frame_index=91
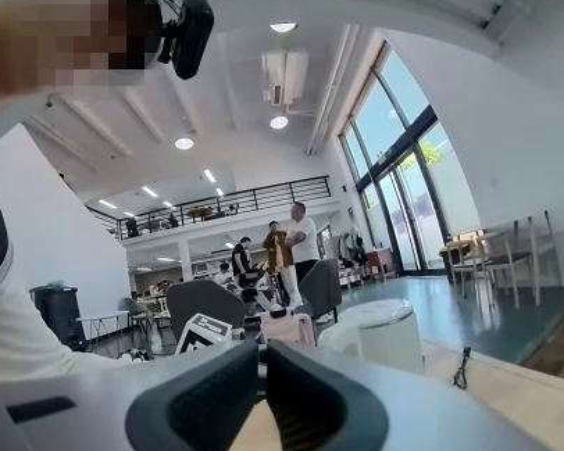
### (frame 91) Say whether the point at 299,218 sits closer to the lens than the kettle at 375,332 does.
no

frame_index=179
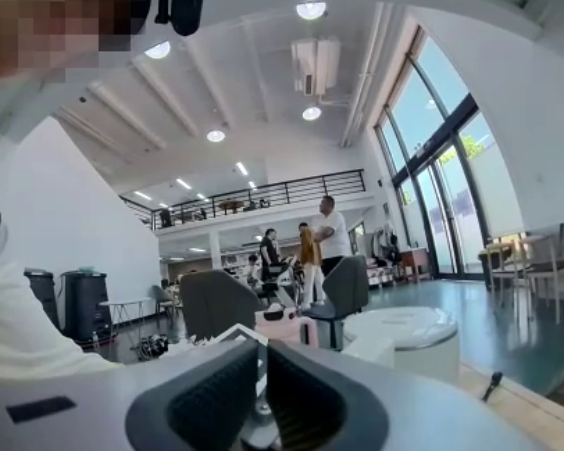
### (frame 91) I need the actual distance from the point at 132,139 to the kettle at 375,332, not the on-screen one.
Just about 7.82 m.

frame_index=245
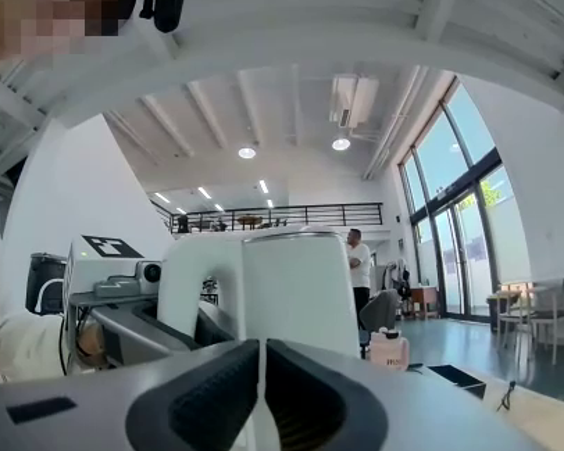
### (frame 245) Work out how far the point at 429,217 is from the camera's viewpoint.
Somewhere near 4.79 m.

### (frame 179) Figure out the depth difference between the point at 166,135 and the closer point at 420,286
2.26 m farther.

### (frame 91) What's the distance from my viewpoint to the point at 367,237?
I'd estimate 5.81 m.

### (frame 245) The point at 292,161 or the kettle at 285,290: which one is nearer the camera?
The kettle at 285,290 is the nearer one.

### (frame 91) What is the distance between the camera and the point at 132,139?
Roughly 5.57 m.

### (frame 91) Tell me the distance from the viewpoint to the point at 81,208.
I'd estimate 3.07 m.

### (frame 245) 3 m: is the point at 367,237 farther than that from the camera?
yes

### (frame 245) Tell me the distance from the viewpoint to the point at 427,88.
The point at 427,88 sits about 3.66 m away.

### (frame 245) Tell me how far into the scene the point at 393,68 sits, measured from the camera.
I'd say 4.06 m.

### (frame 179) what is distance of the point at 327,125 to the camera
The point at 327,125 sits about 6.61 m away.

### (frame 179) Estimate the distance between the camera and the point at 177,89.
4.86 m from the camera.

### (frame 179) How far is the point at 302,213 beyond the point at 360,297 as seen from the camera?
4.79 m farther.

